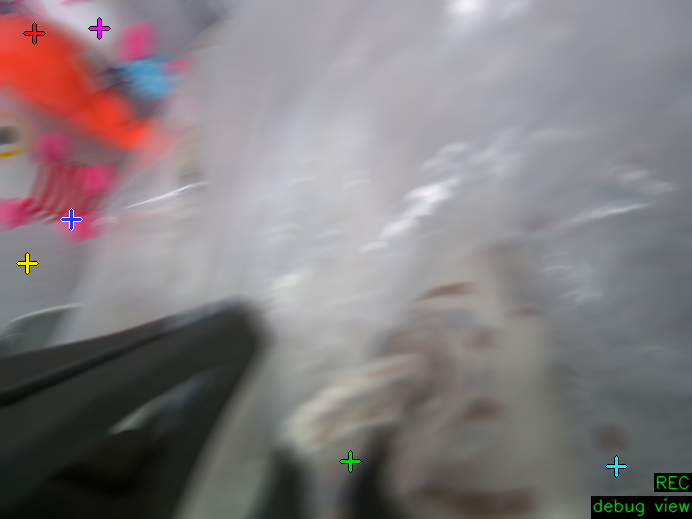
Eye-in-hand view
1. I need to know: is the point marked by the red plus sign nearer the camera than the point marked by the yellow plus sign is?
yes
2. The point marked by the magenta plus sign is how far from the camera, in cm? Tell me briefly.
Estimated at 35.6 cm.
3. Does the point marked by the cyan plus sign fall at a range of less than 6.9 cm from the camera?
no
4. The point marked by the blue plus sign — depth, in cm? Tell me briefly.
About 38.5 cm from the camera.
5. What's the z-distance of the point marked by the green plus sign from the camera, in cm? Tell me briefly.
The camera is 7.0 cm from the point marked by the green plus sign.
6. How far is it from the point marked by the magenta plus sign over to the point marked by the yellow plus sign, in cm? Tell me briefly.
Straight line: 33.4 cm.
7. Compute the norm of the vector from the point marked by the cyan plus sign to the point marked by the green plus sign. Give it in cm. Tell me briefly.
About 13.9 cm apart.
